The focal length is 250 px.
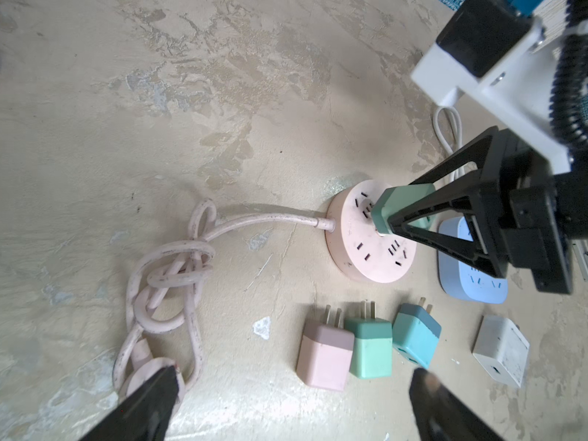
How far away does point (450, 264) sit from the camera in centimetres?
30.4

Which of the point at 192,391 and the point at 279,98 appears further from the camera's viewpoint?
the point at 279,98

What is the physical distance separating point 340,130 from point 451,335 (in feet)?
0.907

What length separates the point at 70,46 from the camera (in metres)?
0.192

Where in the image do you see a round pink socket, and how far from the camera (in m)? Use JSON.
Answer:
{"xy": [369, 256], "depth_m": 0.244}

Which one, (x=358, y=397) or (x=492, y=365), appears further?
(x=492, y=365)

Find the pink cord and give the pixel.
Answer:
(168,275)

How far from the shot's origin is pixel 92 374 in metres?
0.169

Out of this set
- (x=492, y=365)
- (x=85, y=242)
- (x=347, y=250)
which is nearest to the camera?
(x=85, y=242)

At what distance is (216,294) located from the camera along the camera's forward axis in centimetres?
20.7

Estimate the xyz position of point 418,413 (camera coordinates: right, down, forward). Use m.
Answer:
(0.043, 0.062, 0.086)

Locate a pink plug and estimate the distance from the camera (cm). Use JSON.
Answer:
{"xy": [323, 355], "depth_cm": 20.9}

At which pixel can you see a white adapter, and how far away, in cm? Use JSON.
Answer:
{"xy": [501, 349], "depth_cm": 30.1}

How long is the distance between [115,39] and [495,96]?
282mm

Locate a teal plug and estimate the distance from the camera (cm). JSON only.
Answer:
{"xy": [415, 336], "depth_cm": 25.4}

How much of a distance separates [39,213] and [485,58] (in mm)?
283

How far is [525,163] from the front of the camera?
13.3 cm

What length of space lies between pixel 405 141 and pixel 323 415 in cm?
31.5

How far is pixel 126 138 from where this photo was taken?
0.198m

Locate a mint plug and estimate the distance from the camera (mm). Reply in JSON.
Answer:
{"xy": [371, 351], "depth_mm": 230}

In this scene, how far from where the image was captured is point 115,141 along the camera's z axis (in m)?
0.195

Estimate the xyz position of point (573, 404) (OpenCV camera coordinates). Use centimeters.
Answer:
(44.2, 27.1, 40.0)

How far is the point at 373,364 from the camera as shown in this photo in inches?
8.99
